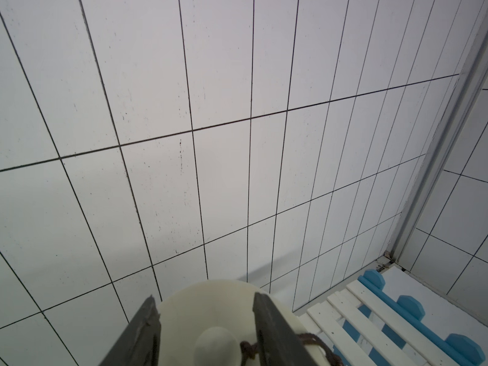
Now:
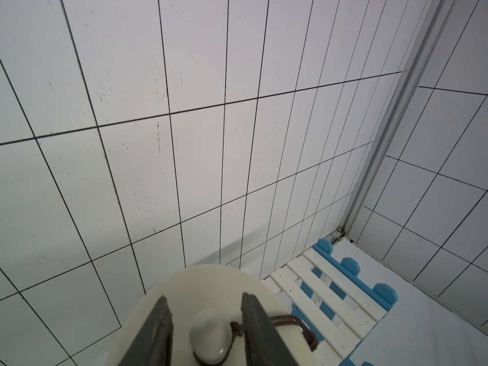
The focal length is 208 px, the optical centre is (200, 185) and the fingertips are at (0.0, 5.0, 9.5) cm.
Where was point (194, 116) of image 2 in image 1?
[219, 132]
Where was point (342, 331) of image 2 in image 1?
out of view
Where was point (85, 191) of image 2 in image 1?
[107, 210]
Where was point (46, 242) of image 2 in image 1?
[69, 261]
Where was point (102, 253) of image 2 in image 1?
[123, 274]
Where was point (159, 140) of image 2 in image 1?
[182, 158]
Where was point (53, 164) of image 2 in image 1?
[76, 184]
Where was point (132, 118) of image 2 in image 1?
[154, 136]
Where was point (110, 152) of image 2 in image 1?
[132, 171]
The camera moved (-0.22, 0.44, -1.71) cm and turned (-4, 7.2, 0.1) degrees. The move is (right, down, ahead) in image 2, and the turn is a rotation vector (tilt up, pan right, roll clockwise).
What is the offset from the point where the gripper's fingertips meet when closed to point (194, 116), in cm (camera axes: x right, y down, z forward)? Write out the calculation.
Same point in image 1: (219, 132)
Lens distortion: small
Without the rotation = (219, 132) rotated by (4, -7.2, -0.1) degrees = (193, 116)
Parallax in x = 193 - 194 = -1 px, too small to triangulate
Estimated depth ~ 25.4 cm
Right of the camera ~ -0.7 cm
Down from the camera ~ -7.9 cm
Offset = (right, down, depth) - fingertips = (-0.7, -7.9, 25.4) - (0.0, 5.0, 9.5) = (-0.7, -12.9, 15.9) cm
Would closing now pinch that exact spot? no
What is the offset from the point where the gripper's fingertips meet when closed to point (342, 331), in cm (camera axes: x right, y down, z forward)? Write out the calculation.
Same point in image 1: out of view, so can't triangulate
Estimated depth ~ 21.5 cm
Right of the camera ~ 14.7 cm
Down from the camera ~ 14.1 cm
Offset = (right, down, depth) - fingertips = (14.7, 14.1, 21.5) - (0.0, 5.0, 9.5) = (14.7, 9.1, 12.0) cm
Would closing now pinch that exact spot? no
